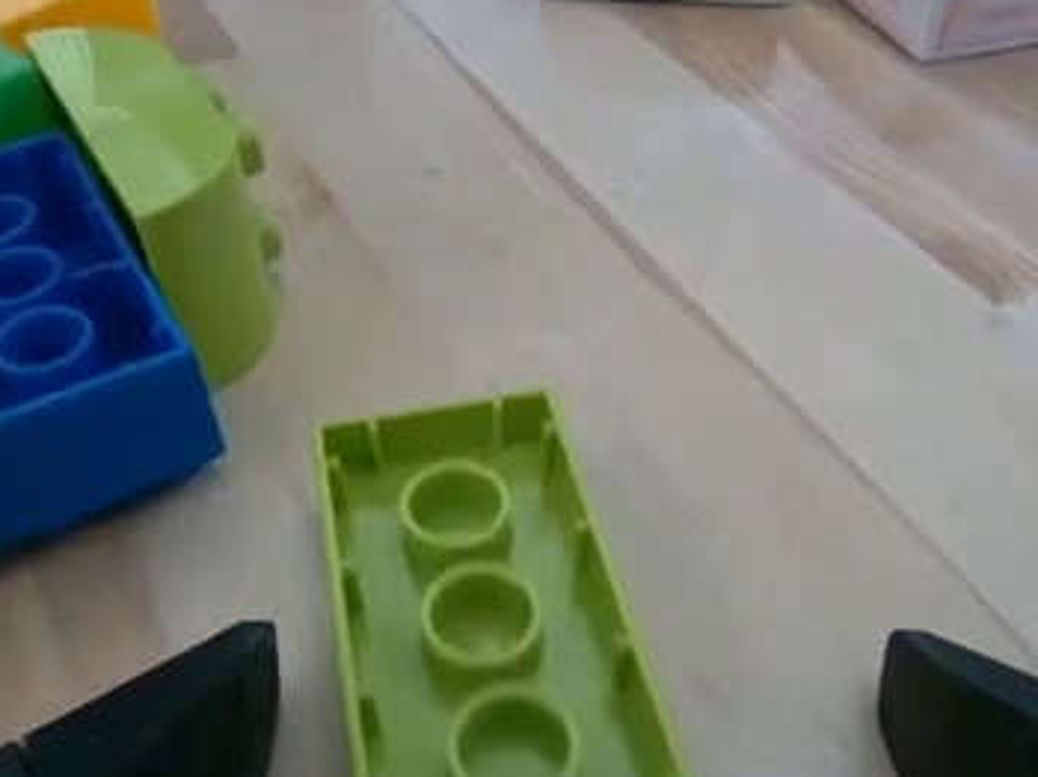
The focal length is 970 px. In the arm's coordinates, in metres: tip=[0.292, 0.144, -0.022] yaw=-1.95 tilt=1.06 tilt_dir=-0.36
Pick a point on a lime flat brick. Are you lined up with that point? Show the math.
Lime flat brick: pixel (505, 668)
Where the gripper would land if lowered straight down: (585, 665)
Gap right in the picture ~ -0.010 m
Gap up in the picture ~ -0.003 m
Picture right, in the arm's axes = (cos(yaw), sin(yaw)) = (cos(-1.95), sin(-1.95)) = (-0.370, -0.929)
Picture up, in the arm's axes = (-sin(yaw), cos(yaw)) = (0.929, -0.370)
Move = gap right * picture right + gap up * picture up = -0.010 * (-0.370, -0.929) + (-0.003) * (0.929, -0.370) = (0.001, 0.010) m
New position = tip + move = (0.292, 0.144) + (0.001, 0.010) = (0.293, 0.154) m
Distance to move = sqrt(0.001**2 + 0.010**2) = 0.010 m
Lined up (within 0.02 m)? 0.010 < 0.02, so yes
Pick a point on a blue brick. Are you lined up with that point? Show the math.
Blue brick: pixel (31, 327)
Where the gripper would land if lowered straight down: (585, 665)
Gap right in the picture ~ -0.066 m
Gap up in the picture ~ 0.035 m
Picture right, in the arm's axes = (cos(yaw), sin(yaw)) = (cos(-1.95), sin(-1.95)) = (-0.370, -0.929)
Picture up, in the arm's axes = (-sin(yaw), cos(yaw)) = (0.929, -0.370)
Move = gap right * picture right + gap up * picture up = -0.066 * (-0.370, -0.929) + 0.035 * (0.929, -0.370) = (0.057, 0.048) m
New position = tip + move = (0.292, 0.144) + (0.057, 0.048) = (0.349, 0.192) m
Distance to move = sqrt(0.057**2 + 0.048**2) = 0.075 m
Lined up (within 0.02 m)? 0.075 >= 0.02, so no
